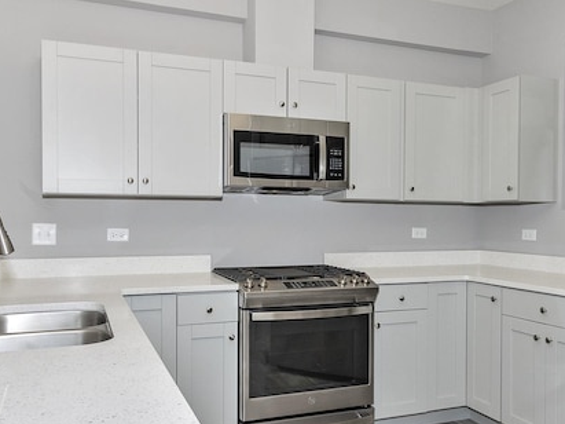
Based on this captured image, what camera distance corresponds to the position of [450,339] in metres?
3.47

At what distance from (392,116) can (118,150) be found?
164 cm

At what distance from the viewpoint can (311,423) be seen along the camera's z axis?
3.08 meters

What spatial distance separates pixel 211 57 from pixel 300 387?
78.9 inches

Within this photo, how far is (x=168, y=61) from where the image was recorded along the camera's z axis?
3.13 m

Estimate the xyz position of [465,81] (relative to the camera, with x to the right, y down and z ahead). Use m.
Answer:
(1.36, -0.96, 4.20)

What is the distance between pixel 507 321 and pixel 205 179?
185 cm

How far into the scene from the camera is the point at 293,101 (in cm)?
335

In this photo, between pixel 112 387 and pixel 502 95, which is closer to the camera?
pixel 112 387

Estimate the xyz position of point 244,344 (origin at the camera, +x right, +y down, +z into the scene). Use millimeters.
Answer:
(-193, 676, 3000)

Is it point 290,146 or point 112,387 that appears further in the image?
point 290,146

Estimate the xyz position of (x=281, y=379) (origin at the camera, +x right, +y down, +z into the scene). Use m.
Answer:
(0.00, 0.87, 3.06)

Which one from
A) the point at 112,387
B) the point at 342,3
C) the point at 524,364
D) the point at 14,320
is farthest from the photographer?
the point at 342,3

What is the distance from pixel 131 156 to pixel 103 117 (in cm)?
23

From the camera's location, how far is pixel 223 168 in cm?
323

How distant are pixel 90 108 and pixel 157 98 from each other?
0.34 metres

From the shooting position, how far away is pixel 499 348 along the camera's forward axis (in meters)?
3.24

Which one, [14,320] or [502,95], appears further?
[502,95]

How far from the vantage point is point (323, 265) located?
379 centimetres

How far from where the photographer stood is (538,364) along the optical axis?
297 cm

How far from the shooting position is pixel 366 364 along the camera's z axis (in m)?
3.22

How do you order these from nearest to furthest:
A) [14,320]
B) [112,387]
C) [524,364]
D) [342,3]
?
[112,387] → [14,320] → [524,364] → [342,3]

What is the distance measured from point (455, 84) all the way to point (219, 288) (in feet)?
7.83
